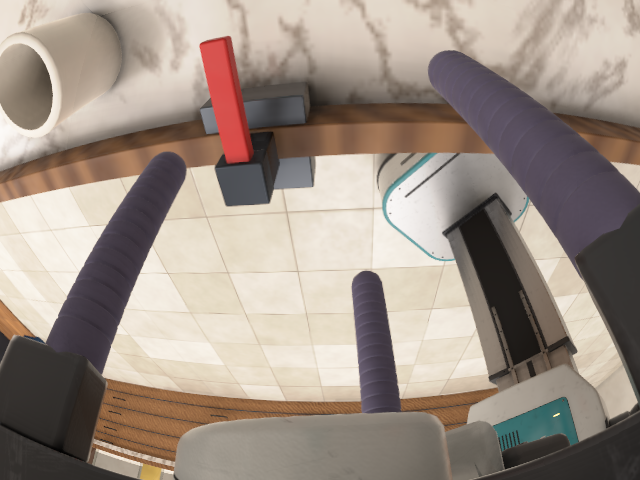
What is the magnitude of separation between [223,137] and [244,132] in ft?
0.050

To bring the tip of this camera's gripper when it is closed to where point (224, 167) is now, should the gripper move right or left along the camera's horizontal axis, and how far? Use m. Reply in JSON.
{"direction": "left", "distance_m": 0.070}

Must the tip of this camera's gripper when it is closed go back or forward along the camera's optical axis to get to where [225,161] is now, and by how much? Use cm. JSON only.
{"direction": "forward", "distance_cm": 8.8}

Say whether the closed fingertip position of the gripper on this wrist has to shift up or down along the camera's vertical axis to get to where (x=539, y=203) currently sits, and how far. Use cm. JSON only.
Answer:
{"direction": "down", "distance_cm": 2.0}

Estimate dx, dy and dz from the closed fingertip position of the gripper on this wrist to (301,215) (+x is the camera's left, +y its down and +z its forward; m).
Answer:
(0.088, -0.087, 1.380)

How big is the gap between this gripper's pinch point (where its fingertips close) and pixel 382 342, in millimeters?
77

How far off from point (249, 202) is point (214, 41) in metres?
0.119

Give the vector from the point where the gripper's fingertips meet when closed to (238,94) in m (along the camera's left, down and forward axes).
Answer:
(0.055, -0.067, 0.055)

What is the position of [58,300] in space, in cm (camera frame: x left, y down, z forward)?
(226.9, 52.5, 220.1)

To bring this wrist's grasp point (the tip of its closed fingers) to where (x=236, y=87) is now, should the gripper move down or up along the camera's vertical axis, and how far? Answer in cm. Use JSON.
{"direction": "up", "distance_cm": 7.1}

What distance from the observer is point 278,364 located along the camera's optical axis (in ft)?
8.393

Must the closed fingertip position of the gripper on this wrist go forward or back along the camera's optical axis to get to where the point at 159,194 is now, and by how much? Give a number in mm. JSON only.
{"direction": "back", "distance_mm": 34}

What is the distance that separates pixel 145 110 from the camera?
0.294 metres

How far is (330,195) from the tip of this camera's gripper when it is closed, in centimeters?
131.1

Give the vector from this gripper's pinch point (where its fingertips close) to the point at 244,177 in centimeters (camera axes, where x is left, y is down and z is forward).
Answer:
(5.6, -1.8, 8.8)

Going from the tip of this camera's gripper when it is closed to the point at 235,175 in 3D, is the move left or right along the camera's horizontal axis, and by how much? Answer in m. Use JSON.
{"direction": "left", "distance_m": 0.062}

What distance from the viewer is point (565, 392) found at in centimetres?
44.4

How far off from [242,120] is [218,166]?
38mm

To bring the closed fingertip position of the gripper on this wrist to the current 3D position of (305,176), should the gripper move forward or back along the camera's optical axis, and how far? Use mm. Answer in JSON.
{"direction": "forward", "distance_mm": 157}

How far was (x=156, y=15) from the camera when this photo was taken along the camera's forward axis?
0.747ft
